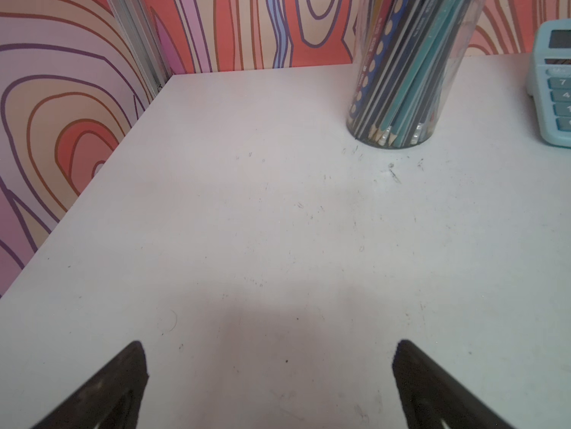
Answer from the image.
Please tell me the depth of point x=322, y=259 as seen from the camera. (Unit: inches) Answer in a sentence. The depth of point x=322, y=259 is 7.5 inches.
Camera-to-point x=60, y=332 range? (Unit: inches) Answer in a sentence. Point x=60, y=332 sits 6.8 inches from the camera.
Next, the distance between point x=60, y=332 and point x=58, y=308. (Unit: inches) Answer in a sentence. Measured point to point, point x=60, y=332 and point x=58, y=308 are 0.8 inches apart.
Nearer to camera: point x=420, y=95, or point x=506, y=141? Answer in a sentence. Weighing point x=420, y=95 against point x=506, y=141 for camera distance, the nearer is point x=420, y=95.
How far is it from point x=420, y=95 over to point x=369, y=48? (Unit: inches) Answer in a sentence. From point x=420, y=95 to point x=369, y=48 it is 2.2 inches.
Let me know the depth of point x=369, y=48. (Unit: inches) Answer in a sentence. Point x=369, y=48 has a depth from the camera of 8.4 inches.
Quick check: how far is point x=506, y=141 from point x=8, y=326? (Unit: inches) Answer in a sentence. Point x=8, y=326 lies at a distance from point x=506, y=141 of about 17.3 inches.
